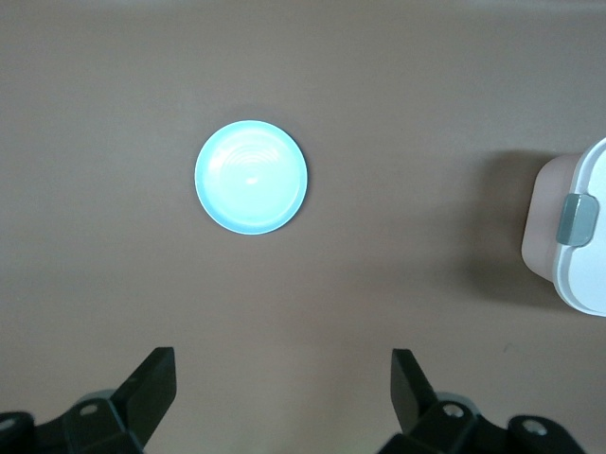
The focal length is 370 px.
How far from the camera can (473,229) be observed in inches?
24.08

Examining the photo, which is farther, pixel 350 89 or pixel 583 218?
pixel 350 89

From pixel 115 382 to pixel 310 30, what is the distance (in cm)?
70.9

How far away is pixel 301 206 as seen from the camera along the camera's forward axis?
24.32 inches

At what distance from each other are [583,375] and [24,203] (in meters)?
1.027

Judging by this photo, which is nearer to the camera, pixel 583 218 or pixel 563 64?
pixel 583 218

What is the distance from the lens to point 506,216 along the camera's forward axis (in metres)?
0.606

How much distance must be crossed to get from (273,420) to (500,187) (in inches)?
22.60

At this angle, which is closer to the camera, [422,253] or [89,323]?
[422,253]

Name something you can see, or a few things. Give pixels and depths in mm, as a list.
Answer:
- box (589, 274): 468 mm
- empty light-blue plate (252, 178): 605 mm

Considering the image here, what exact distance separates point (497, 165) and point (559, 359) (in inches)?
14.18

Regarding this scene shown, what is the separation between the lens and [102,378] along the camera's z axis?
2.225ft

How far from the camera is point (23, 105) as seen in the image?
61.3 cm

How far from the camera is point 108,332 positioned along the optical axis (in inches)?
26.16

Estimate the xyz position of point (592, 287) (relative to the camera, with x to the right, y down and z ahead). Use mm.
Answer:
(370, 72, 470)

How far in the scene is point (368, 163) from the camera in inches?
23.76

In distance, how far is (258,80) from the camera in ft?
1.942

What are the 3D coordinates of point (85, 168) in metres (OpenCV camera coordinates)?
(-0.377, -0.107, 0.623)
